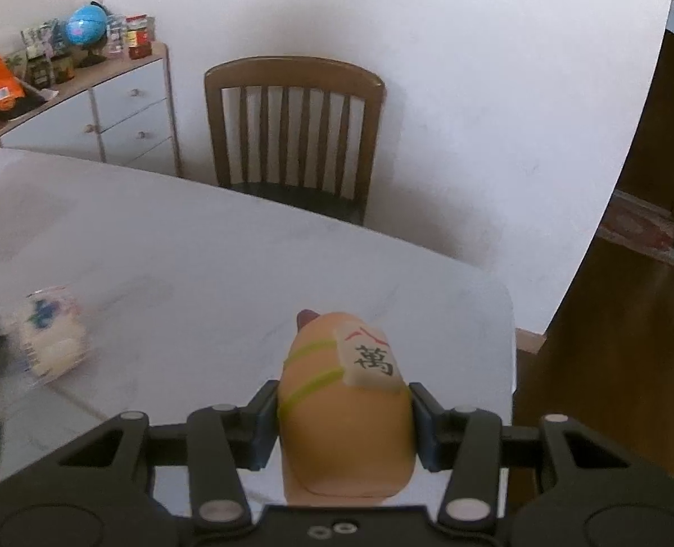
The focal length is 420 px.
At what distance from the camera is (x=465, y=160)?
973 millimetres

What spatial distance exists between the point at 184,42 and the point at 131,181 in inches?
30.87

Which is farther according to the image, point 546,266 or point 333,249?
point 546,266

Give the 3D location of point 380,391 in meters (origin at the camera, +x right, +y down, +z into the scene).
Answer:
(0.012, 0.032, 0.110)

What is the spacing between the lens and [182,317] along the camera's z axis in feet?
1.064

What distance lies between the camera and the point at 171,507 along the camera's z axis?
207mm

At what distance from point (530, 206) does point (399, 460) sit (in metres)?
1.015

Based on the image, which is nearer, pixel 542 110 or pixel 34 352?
pixel 34 352

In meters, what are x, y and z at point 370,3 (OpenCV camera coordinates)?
(0.073, -0.620, 0.812)

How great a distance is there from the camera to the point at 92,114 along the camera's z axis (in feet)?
2.905

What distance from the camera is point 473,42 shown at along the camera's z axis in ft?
2.590

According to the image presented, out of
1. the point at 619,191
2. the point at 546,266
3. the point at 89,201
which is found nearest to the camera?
the point at 89,201

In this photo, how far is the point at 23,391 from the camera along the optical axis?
253 millimetres

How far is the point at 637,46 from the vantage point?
629 millimetres

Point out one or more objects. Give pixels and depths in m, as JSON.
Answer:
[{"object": "wrapped bread", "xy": [53, 339], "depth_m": 0.248}, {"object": "orange toy", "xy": [347, 415], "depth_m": 0.105}]

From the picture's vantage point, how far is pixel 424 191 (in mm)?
1066

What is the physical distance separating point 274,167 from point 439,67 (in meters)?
0.511

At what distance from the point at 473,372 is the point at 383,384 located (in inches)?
8.19
